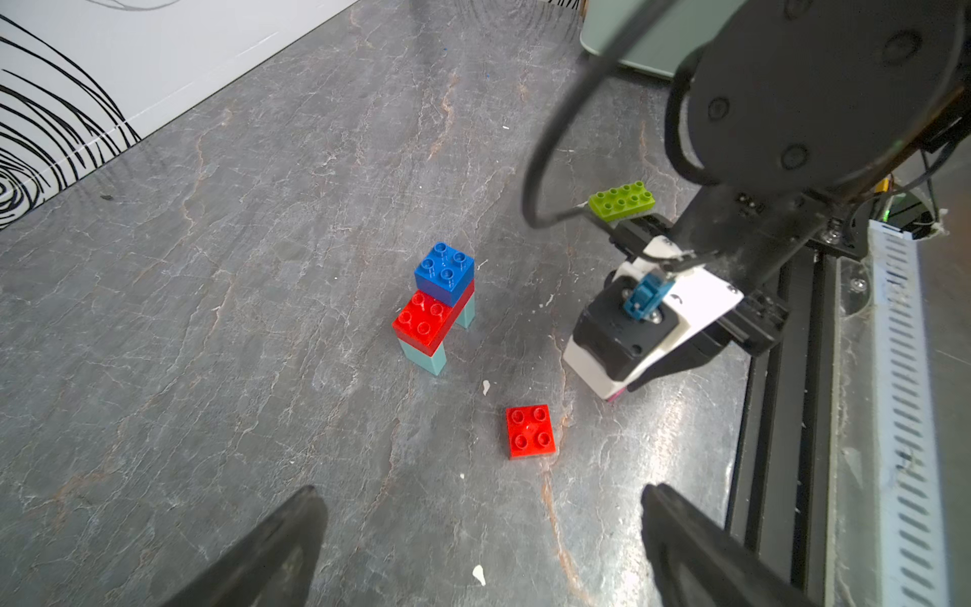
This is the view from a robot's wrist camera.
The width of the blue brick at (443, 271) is 3.5 centimeters.
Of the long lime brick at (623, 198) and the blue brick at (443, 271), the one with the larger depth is the long lime brick.
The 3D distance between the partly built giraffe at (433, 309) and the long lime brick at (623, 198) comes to 25.1 centimeters.
